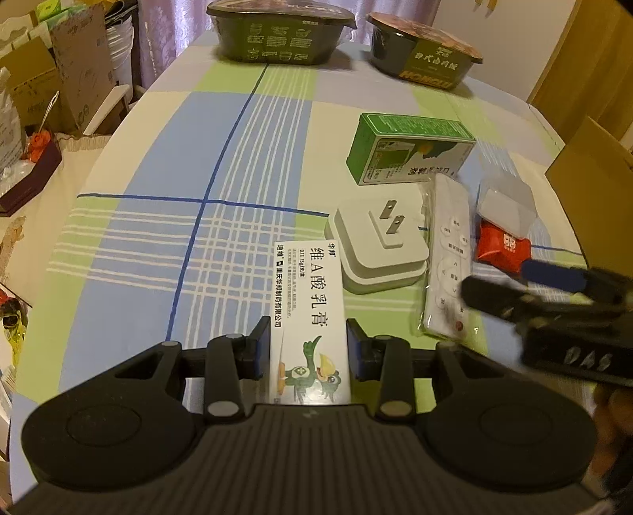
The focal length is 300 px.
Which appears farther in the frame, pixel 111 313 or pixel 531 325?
pixel 111 313

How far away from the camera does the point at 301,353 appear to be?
129 mm

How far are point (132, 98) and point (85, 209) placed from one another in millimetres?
1329

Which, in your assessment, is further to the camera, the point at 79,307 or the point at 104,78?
the point at 104,78

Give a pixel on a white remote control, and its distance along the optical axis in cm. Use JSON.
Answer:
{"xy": [449, 261], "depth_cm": 19.9}

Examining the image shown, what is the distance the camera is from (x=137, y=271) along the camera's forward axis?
6.84 inches

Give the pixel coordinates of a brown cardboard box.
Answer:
(594, 170)

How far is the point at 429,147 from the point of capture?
226 millimetres

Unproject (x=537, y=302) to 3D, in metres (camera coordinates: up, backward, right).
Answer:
(-0.023, -0.103, 0.103)

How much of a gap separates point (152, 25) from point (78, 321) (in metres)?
1.499

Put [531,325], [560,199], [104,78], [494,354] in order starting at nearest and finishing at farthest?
[531,325], [494,354], [560,199], [104,78]

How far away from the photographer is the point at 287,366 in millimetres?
126

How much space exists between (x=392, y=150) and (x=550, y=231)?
0.771 feet

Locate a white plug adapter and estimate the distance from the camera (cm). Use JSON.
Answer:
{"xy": [377, 249], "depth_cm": 18.2}

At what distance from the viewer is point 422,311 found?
0.191 meters

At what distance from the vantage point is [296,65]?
0.364 meters

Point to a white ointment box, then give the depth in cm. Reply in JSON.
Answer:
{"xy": [309, 300], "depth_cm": 14.5}

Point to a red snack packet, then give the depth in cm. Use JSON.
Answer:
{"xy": [503, 247], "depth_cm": 21.6}

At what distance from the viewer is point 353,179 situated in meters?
0.249

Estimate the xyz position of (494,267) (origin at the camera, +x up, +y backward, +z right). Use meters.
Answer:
(-0.015, -0.223, 0.163)

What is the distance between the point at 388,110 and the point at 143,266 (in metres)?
0.319

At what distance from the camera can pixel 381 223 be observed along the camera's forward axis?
191 mm

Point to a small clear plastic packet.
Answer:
(506, 206)
